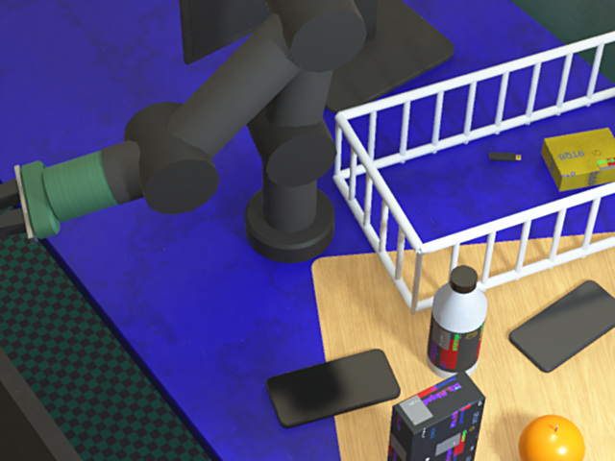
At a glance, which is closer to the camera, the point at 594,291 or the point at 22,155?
the point at 594,291

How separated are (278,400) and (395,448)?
19.8 cm

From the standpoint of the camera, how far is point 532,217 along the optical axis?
1.64 metres

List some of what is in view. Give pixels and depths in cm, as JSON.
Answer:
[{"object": "plug", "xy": [504, 157], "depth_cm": 185.2}, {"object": "box", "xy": [580, 158], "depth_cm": 181.9}]

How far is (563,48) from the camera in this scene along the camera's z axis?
1816 millimetres

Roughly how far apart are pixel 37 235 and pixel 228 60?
0.28 metres

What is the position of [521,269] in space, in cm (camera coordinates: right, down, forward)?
(25.9, 4.7, 171.3)

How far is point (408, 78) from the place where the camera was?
1944 mm

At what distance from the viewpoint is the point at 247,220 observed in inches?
68.57

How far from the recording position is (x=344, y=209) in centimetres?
179.9

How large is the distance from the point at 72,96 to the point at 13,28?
0.17 metres

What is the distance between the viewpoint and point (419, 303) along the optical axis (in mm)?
1685

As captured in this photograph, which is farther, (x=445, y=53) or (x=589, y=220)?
(x=445, y=53)

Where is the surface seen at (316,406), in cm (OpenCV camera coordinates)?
(1.0, 19.9, 159.6)

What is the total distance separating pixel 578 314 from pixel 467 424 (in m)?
0.31

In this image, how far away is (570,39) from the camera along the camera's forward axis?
6.998 ft

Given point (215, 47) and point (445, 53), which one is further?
point (445, 53)

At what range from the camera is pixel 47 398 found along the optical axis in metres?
2.70
